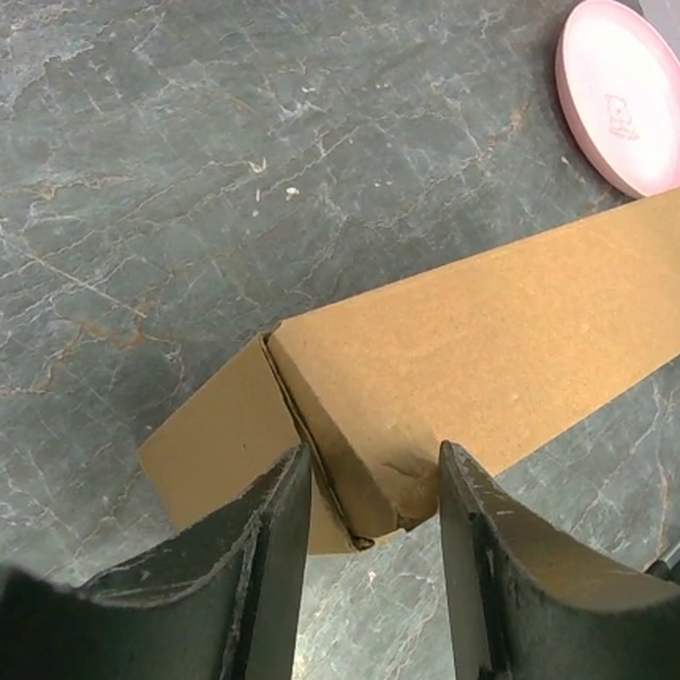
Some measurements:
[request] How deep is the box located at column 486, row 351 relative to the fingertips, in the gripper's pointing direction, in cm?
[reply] 4 cm in the pointing direction.
